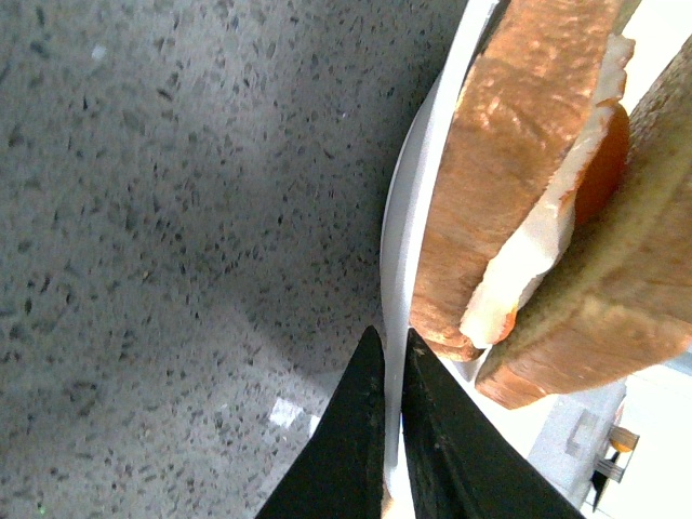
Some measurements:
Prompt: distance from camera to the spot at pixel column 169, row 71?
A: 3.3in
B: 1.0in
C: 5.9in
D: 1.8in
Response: A

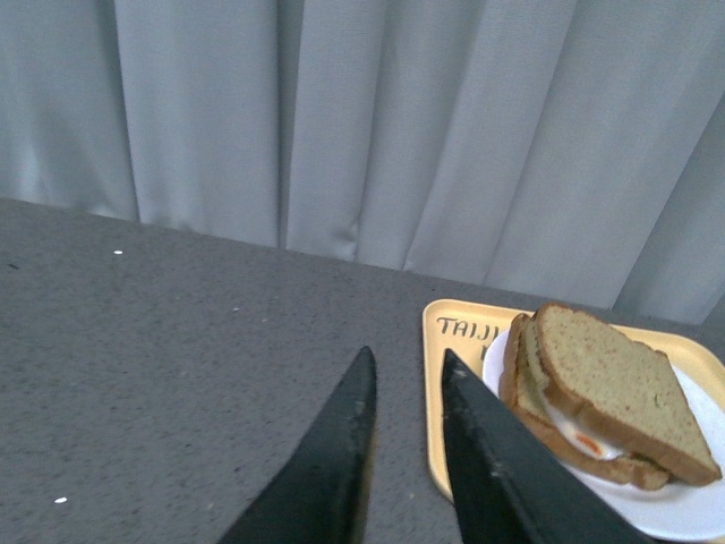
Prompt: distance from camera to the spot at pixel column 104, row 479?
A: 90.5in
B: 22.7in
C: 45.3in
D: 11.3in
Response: D

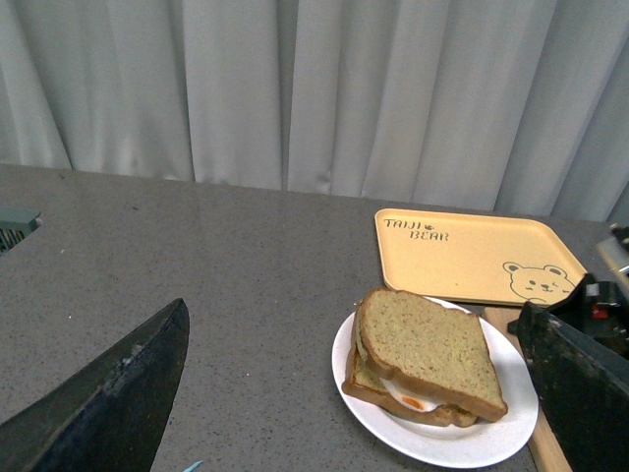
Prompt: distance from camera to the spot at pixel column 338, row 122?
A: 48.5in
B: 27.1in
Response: B

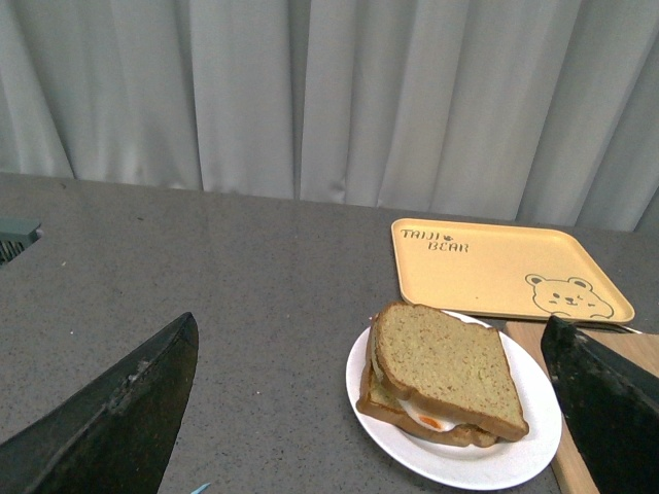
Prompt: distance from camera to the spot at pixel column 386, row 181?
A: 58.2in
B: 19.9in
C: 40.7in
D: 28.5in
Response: D

